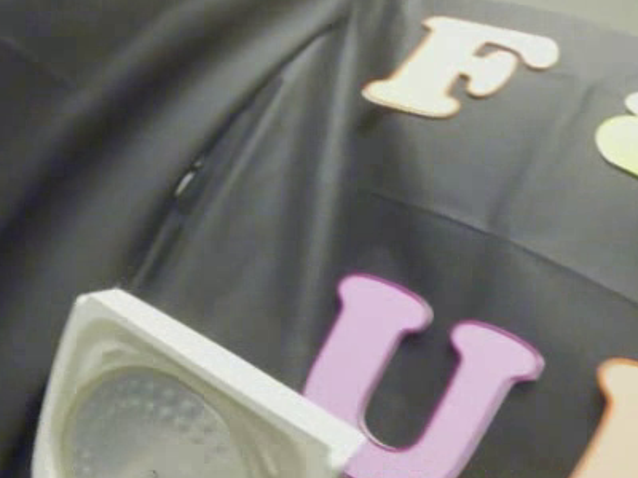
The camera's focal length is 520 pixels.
[request] Quick one: depth of the surface at (152, 387) (inches)? Number only.
[reply] 11.0
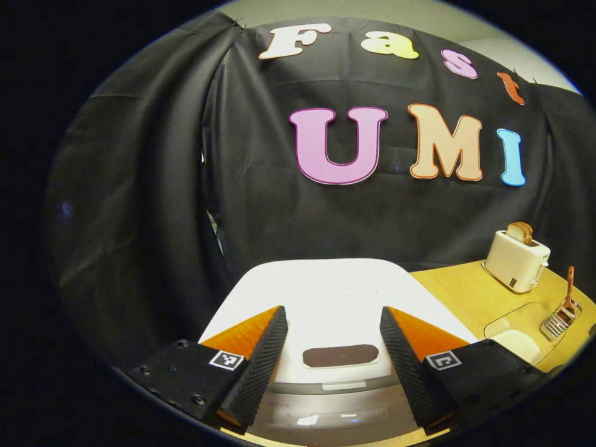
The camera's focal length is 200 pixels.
[request] Quick one: depth of the surface at (264, 234) (inches)? Number only.
[reply] 24.2
